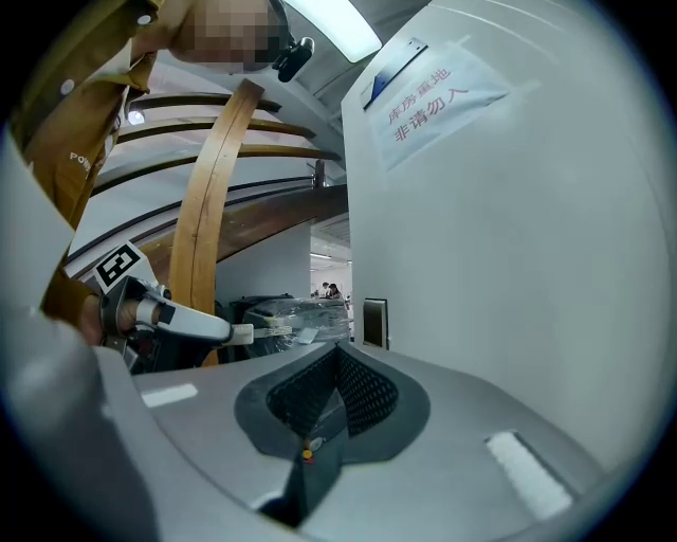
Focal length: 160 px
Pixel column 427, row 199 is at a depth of 23.7 centimetres.
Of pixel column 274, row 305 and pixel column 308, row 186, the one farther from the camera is pixel column 308, row 186.
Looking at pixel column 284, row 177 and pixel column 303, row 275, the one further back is pixel column 303, row 275.
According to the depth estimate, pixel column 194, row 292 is 39.8 centimetres from the camera.
